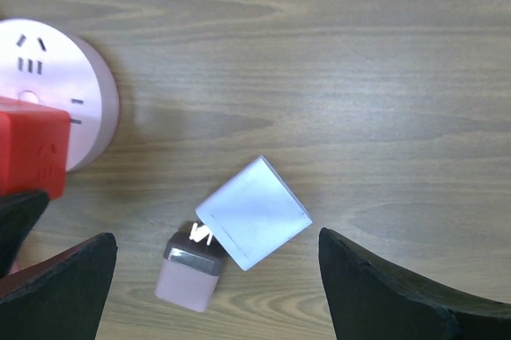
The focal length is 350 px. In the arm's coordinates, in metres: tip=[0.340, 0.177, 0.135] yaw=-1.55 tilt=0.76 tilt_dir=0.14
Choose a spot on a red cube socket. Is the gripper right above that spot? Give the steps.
Red cube socket: at (4, 145)
Where the gripper would land: (233, 210)
Error right in the image: about -0.107 m
Error up in the image: about 0.042 m
Image right, in the arm's axes = (cos(yaw), sin(yaw)) = (cos(-1.55), sin(-1.55)) = (0.021, -1.000)
Image up, in the arm's axes = (-sin(yaw), cos(yaw)) = (1.000, 0.021)
Move = error right * image right + error up * image up = -0.107 * (0.021, -1.000) + 0.042 * (1.000, 0.021) = (0.040, 0.108) m
Target = tip + move = (0.340, 0.177) + (0.040, 0.108) = (0.380, 0.285) m
Length of the move = sqrt(0.040^2 + 0.108^2) = 0.115 m
Lined up (within 0.02 m)? 0.115 >= 0.02, so no
